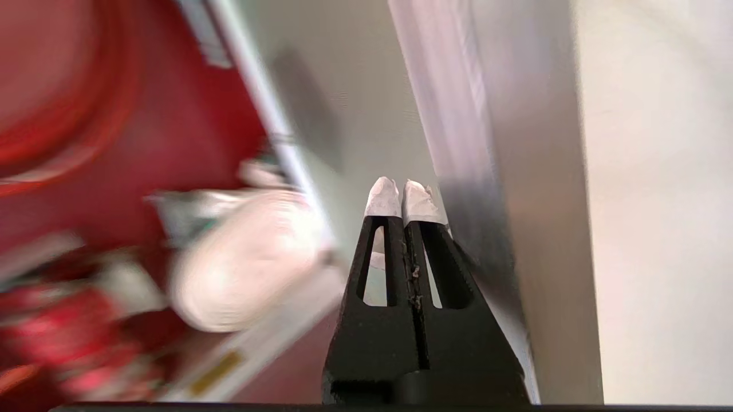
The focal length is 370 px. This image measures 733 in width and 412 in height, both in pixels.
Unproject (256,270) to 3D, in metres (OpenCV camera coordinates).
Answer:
(-0.205, 0.115, 0.674)

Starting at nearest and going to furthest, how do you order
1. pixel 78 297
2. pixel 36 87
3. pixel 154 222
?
pixel 36 87 → pixel 78 297 → pixel 154 222

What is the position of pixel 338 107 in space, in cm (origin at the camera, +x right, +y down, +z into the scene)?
(-4.2, -14.2, 52.0)

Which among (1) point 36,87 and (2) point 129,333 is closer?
(1) point 36,87

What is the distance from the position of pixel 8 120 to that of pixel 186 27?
0.301 metres

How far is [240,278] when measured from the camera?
65.9cm

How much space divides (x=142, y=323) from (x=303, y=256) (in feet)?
0.998

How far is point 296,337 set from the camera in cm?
70.3

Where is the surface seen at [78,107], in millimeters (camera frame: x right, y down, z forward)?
(-374, -129, 470)

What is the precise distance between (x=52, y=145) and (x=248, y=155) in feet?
1.028

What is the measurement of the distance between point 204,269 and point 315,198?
22.3cm

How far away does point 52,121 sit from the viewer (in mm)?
459

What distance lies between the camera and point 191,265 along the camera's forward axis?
608 millimetres

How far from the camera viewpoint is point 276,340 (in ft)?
2.215

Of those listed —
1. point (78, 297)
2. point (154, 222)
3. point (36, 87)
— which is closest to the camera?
point (36, 87)

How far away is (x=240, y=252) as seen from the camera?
65.3cm

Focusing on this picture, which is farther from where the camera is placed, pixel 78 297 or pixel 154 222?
pixel 154 222

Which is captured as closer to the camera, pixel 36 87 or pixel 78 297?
pixel 36 87

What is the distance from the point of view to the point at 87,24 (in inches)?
17.01

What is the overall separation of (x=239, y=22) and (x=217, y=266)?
0.391 meters

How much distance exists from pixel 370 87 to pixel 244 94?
13.56 inches

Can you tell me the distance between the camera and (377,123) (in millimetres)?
497

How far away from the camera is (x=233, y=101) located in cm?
70.4
